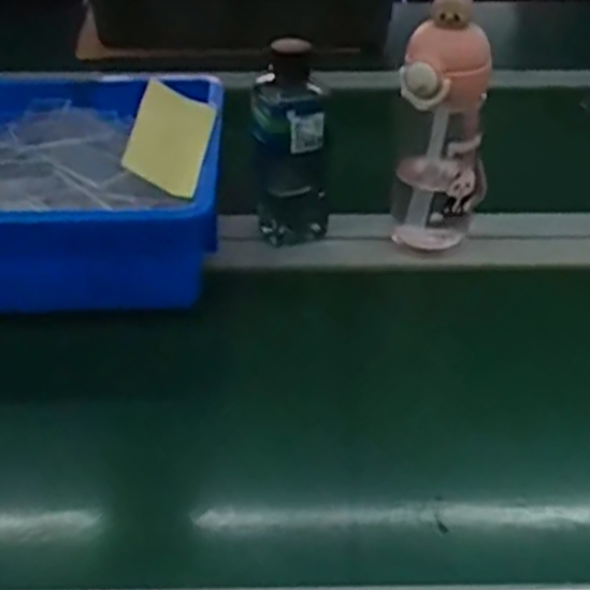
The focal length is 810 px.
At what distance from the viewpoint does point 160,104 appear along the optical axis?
0.725 meters

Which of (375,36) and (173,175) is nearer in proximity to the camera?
(173,175)

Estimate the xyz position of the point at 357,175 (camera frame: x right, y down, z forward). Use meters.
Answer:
(0.056, -0.108, 0.730)

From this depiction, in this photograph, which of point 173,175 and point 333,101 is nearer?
point 333,101

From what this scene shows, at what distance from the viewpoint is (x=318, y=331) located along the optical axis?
32.42 inches

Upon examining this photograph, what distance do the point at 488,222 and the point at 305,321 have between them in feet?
0.680

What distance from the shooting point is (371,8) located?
1159 millimetres

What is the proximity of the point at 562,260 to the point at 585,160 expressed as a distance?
1.356 ft

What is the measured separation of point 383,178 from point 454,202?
10.0cm

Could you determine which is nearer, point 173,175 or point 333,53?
point 173,175

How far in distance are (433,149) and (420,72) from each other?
114mm

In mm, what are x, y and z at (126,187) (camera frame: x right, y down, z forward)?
(-153, -97, 731)

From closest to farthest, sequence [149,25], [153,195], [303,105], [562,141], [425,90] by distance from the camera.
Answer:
1. [425,90]
2. [303,105]
3. [153,195]
4. [562,141]
5. [149,25]

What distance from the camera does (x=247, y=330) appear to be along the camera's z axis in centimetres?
77.0

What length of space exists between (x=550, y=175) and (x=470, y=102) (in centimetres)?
51.7

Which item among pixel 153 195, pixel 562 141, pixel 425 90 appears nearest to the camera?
pixel 425 90

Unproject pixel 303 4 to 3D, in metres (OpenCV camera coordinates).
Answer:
(0.012, -0.406, 1.124)

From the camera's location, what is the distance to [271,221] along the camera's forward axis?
0.723m

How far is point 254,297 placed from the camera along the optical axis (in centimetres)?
75.1

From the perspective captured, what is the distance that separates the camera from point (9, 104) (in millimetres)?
883

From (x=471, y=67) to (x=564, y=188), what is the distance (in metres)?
0.563

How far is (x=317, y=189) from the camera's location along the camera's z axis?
0.703 meters

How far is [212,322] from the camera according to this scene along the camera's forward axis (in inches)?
28.80
